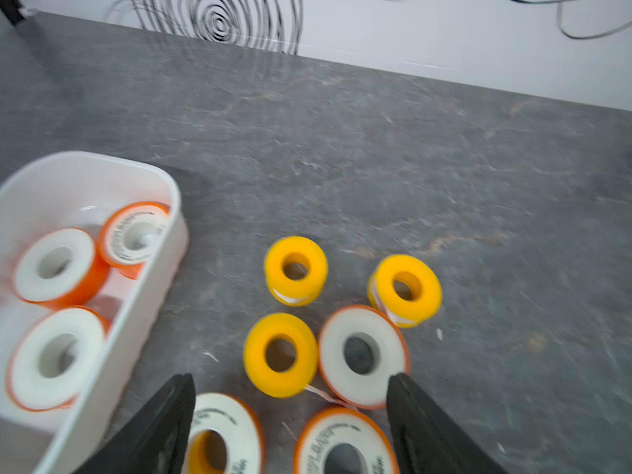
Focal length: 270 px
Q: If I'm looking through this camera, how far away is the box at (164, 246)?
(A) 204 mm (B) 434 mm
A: A
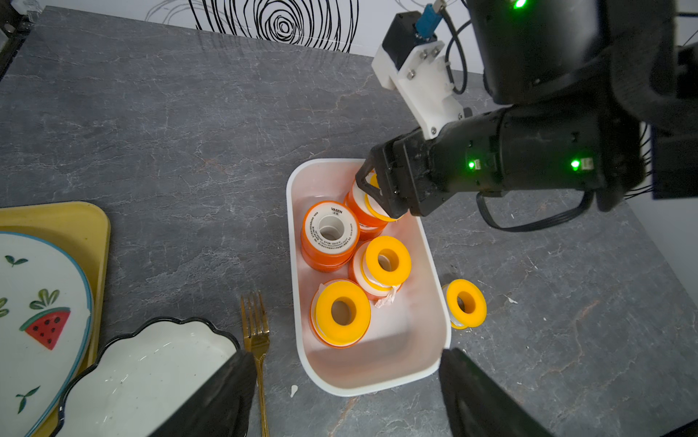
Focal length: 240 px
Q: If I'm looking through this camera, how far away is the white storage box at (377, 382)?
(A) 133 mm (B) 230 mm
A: B
